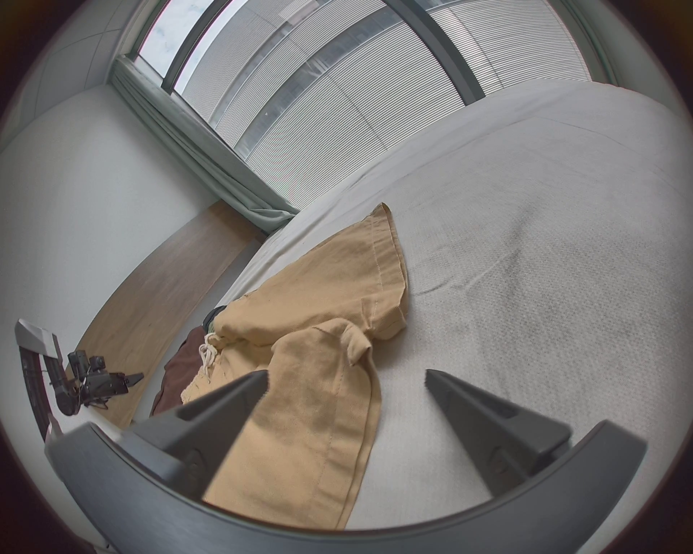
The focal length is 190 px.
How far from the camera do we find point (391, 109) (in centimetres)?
75.9

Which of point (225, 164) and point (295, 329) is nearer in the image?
point (295, 329)

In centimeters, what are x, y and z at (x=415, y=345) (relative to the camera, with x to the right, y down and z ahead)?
(4.4, 4.3, 11.0)

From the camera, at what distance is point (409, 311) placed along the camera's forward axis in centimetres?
12.9

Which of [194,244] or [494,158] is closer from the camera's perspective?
[494,158]

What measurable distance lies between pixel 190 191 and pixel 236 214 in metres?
0.37

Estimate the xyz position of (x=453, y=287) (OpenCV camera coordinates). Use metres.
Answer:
(0.072, 0.007, 0.115)

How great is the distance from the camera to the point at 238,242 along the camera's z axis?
1.18 metres

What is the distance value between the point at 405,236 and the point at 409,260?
0.04 metres

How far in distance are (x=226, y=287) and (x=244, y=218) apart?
1.887 feet

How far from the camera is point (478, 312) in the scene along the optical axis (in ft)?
0.31

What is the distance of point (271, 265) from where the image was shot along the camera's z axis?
22.09 inches

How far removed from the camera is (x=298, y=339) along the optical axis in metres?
0.12

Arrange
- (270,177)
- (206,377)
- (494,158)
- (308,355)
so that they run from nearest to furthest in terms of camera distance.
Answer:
(308,355)
(494,158)
(206,377)
(270,177)

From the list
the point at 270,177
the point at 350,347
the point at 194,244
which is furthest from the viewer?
the point at 270,177

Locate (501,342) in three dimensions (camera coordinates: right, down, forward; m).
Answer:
(0.079, 0.033, 0.075)

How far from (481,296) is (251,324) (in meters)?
0.22

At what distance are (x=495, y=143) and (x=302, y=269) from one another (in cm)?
37.2

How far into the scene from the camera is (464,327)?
0.10m

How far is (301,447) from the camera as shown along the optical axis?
0.307 ft

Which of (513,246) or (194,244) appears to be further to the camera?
(194,244)

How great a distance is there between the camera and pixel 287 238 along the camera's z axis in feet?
2.38

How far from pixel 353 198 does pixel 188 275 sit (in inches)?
39.17
